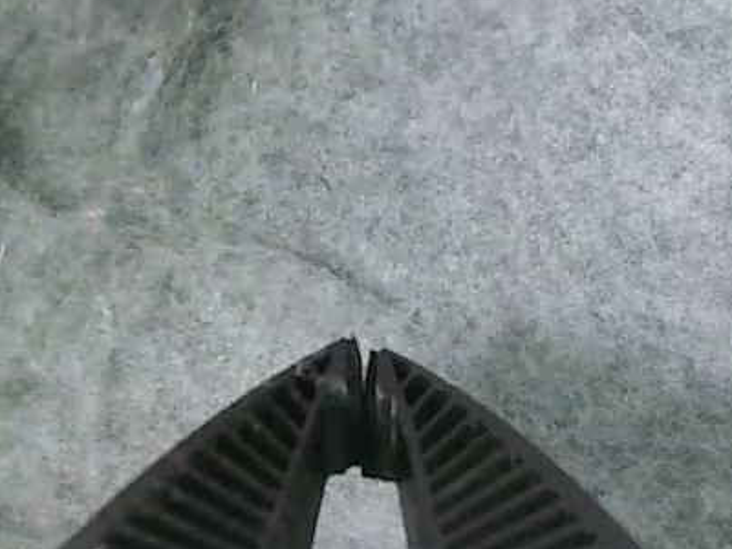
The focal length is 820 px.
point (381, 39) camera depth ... 18.3 cm.
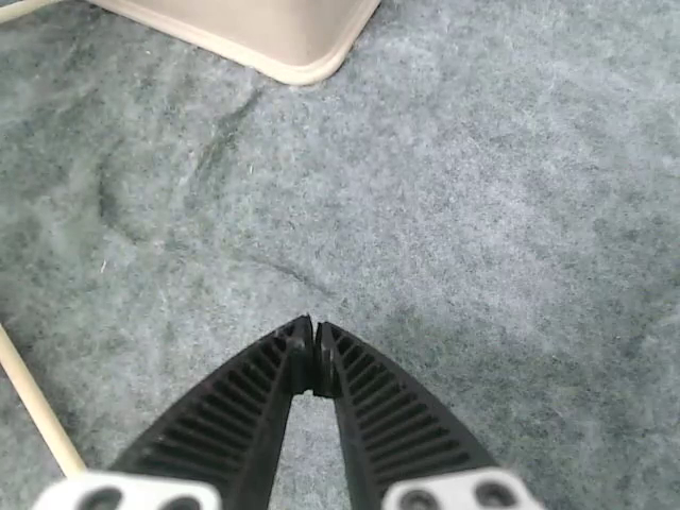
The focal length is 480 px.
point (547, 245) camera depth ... 16.8 cm.
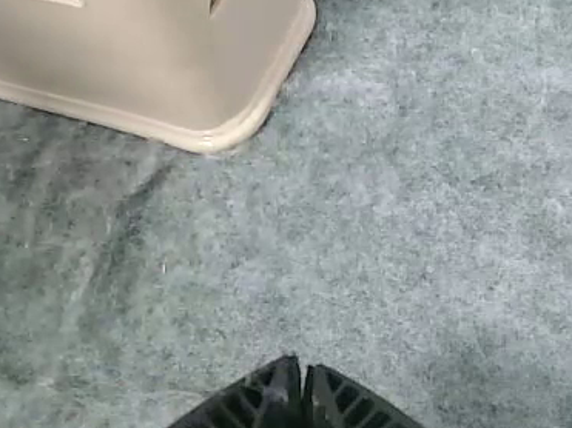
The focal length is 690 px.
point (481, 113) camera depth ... 20.5 cm.
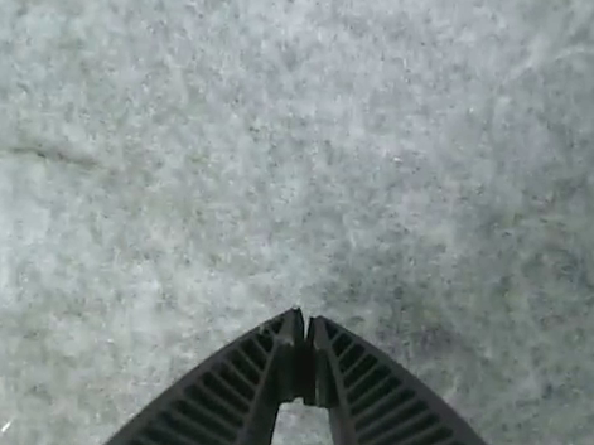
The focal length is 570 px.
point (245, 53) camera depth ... 14.9 cm.
